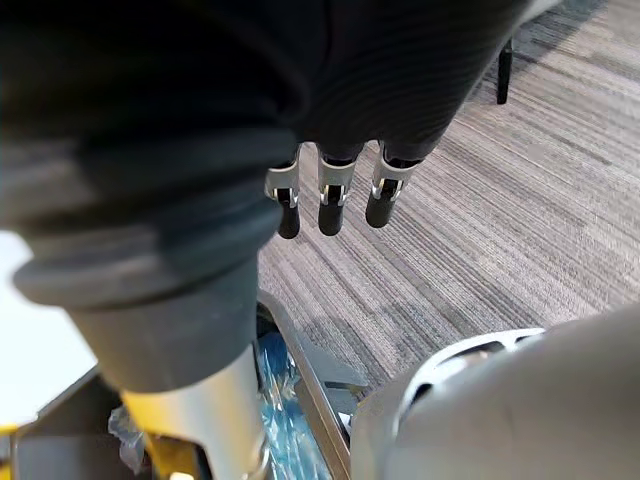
### I'd like to know which is nearer the camera: point (165, 326) or point (55, 357).
point (165, 326)

### How far into the scene is point (609, 108), counting from the camera?
56.6 centimetres

### Which is nearer to us in this shot, point (617, 22) or point (333, 202)?
point (333, 202)

